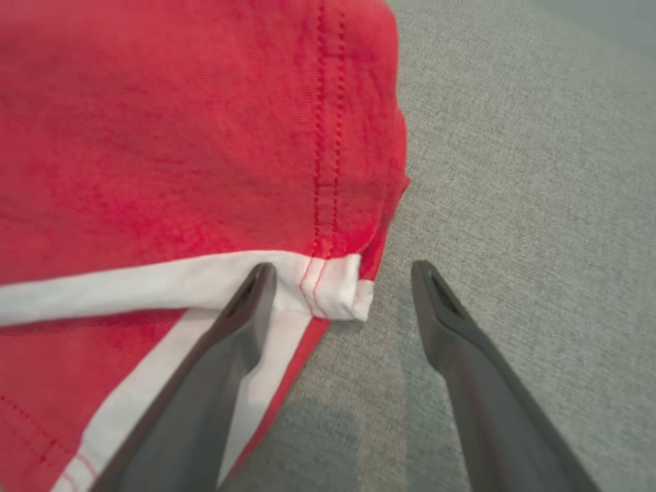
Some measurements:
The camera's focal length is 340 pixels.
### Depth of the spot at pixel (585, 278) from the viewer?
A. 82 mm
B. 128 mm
B

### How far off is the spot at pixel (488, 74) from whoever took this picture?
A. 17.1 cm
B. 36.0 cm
A

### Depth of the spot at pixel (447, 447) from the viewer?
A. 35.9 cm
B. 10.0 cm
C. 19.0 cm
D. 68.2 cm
B

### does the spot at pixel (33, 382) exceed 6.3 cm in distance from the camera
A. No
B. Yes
B

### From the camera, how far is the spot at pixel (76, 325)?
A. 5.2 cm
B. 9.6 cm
B

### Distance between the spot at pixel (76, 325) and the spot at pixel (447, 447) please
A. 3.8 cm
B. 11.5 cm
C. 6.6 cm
B

